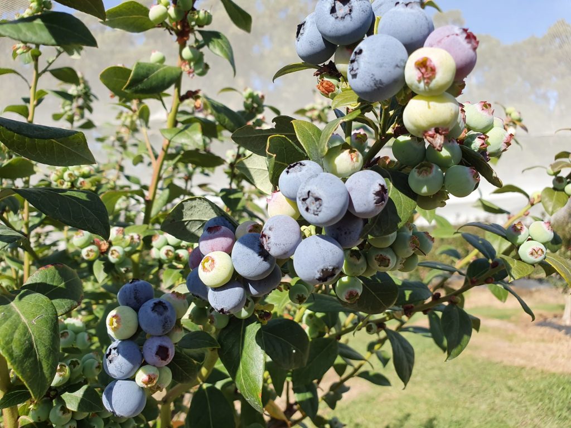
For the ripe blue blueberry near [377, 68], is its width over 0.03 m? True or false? False
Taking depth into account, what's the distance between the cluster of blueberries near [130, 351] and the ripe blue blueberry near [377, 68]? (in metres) Approximately 0.125 m
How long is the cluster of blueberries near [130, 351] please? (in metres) Approximately 0.047 m
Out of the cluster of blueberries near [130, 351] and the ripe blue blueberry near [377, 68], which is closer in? The ripe blue blueberry
